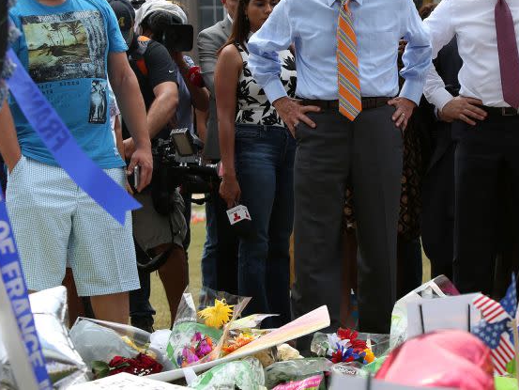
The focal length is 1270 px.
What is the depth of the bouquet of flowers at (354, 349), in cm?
489.8
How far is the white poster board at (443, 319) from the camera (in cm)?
323.0
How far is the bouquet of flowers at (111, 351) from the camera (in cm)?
453.9
